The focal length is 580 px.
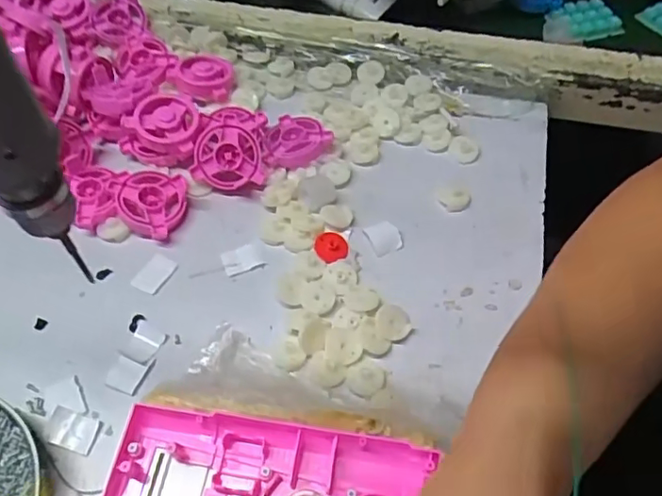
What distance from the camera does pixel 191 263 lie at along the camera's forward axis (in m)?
0.404

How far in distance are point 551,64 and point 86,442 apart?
1.493ft

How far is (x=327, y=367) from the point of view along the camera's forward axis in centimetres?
35.8

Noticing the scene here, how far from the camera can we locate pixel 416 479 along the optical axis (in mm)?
287

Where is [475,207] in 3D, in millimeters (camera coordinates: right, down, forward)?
(107, -30, 425)

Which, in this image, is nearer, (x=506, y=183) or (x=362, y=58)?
(x=506, y=183)

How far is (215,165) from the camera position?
42.7 cm

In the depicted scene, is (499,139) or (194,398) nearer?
(194,398)

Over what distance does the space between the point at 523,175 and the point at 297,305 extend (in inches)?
7.99

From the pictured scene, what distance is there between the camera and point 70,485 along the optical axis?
325 mm

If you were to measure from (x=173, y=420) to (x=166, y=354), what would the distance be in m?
0.069

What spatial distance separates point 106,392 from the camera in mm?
354

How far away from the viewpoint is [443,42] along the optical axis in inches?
20.12

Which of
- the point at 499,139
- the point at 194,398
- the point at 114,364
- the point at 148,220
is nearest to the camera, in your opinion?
the point at 194,398

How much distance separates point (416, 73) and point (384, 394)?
0.284m

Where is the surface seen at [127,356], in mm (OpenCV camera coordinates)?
(-128, 69, 364)

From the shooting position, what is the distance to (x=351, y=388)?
13.86 inches

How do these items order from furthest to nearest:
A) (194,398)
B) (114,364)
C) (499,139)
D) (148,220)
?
(499,139) → (148,220) → (114,364) → (194,398)

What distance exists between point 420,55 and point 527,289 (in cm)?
23.7

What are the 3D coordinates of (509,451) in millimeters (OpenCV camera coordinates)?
(61, 69, 196)

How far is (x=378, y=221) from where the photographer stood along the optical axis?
42.0 centimetres

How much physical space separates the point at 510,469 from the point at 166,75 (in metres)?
0.416

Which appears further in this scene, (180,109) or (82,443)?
(180,109)
